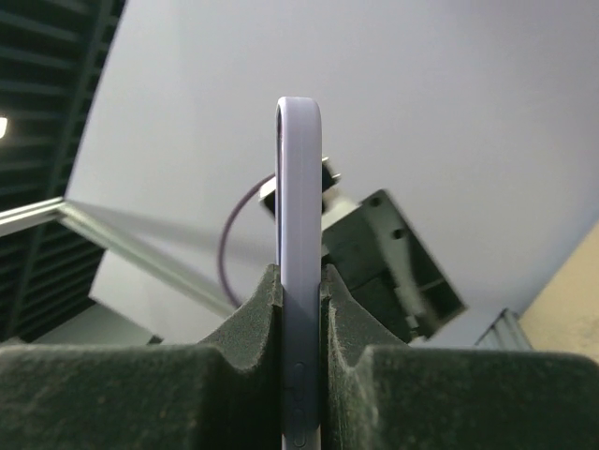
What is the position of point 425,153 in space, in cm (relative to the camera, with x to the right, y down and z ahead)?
(21.8, -12.4, 70.3)

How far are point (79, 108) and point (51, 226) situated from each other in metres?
0.872

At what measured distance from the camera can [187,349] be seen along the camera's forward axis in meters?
0.035

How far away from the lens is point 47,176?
282.4cm

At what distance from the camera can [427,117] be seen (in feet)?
2.252

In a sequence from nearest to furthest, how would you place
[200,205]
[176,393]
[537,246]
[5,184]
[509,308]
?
1. [176,393]
2. [537,246]
3. [509,308]
4. [200,205]
5. [5,184]

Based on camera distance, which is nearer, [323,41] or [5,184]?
[323,41]

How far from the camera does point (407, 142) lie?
70.6 cm

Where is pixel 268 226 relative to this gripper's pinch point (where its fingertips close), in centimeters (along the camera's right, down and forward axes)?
(-6.4, -1.5, 67.0)

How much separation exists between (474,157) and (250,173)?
1.335 ft

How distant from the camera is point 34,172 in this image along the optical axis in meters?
2.706

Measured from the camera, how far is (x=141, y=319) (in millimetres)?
1198

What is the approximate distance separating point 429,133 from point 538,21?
22.6 cm

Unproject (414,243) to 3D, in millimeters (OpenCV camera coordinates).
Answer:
(77, 12, 272)

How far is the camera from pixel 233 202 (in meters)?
0.820

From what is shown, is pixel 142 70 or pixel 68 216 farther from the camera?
pixel 68 216

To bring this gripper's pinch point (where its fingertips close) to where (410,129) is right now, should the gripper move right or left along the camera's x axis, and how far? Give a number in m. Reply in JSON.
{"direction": "right", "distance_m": 0.190}

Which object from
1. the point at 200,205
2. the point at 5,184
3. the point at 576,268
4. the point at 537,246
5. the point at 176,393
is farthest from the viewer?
the point at 5,184

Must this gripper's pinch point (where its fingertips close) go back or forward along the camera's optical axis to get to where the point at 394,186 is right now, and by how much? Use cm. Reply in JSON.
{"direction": "forward", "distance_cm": 58.3}

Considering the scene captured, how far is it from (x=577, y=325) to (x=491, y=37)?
0.450 metres

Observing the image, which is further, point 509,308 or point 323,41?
point 509,308

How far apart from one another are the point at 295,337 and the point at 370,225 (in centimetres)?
19.8

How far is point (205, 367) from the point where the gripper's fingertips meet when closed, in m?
0.116

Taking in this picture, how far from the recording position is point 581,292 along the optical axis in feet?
1.911

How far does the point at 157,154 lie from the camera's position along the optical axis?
32.72 inches

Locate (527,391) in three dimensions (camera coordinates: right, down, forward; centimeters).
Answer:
(1.8, 1.3, 3.2)

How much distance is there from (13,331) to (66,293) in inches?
18.70
